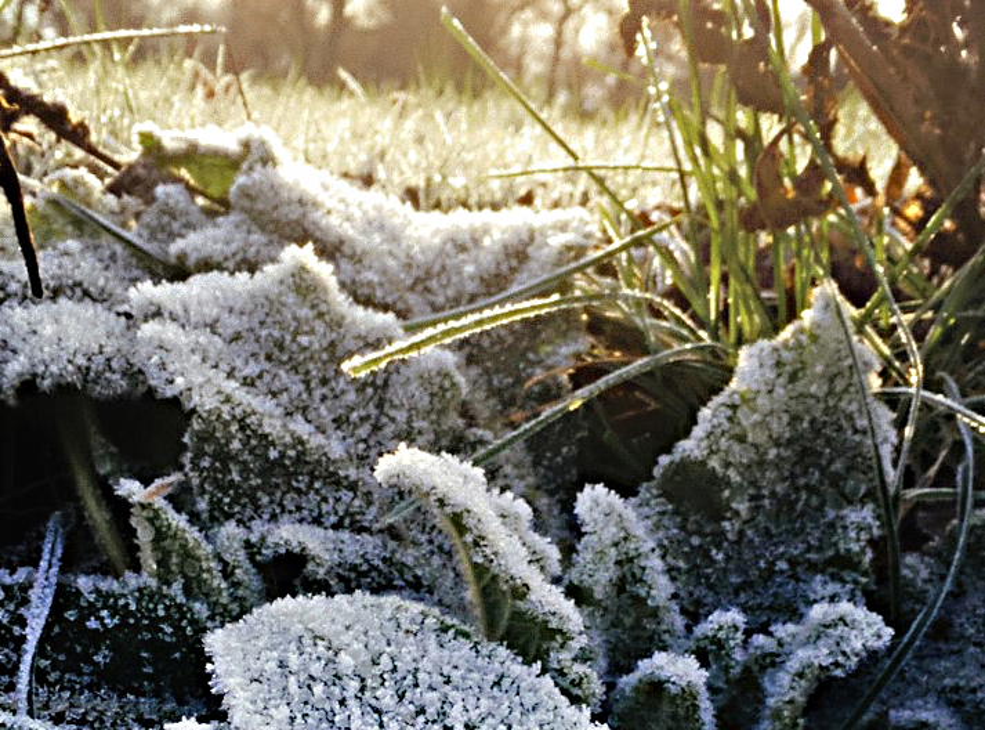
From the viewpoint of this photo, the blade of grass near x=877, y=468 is 29 cm away.
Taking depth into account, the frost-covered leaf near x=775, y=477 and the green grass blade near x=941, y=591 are 3 cm apart.
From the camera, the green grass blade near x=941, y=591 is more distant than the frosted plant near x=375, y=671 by 4 cm.
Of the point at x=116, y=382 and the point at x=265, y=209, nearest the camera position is the point at x=116, y=382.
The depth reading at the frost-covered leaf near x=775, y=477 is 30 cm.
